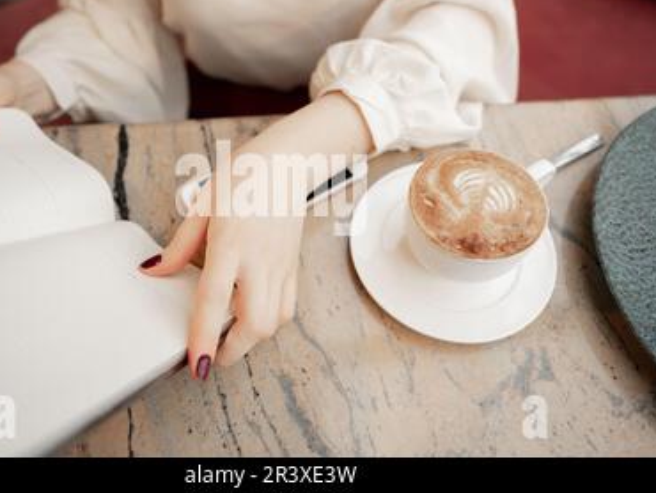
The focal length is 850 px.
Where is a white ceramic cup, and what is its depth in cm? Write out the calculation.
Position in the image: (461, 263)
Edge pixels: (422, 265), (546, 210)
Apparent size = sqrt((546 - 422)^2 + (265 - 210)^2) = 136 px
Physical size ≈ 9.5 cm
Distance = focal length * physical size / apparent size = 850 * 9.5 / 136 = 59.4 cm
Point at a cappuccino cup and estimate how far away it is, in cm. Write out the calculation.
Position in the image: (474, 215)
Edge pixels: (405, 224), (546, 204)
Apparent size = sqrt((546 - 405)^2 + (224 - 204)^2) = 142 px
Physical size ≈ 10.0 cm
Distance = focal length * physical size / apparent size = 850 * 10.0 / 142 = 59.9 cm
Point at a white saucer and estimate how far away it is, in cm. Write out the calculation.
Position in the image: (437, 291)
Edge pixels: (351, 231), (532, 320)
Apparent size = sqrt((532 - 351)^2 + (320 - 231)^2) = 202 px
Physical size ≈ 14.8 cm
Distance = focal length * physical size / apparent size = 850 * 14.8 / 202 = 62.3 cm
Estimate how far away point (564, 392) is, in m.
0.595
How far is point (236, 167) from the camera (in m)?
0.625
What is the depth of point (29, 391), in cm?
51.0
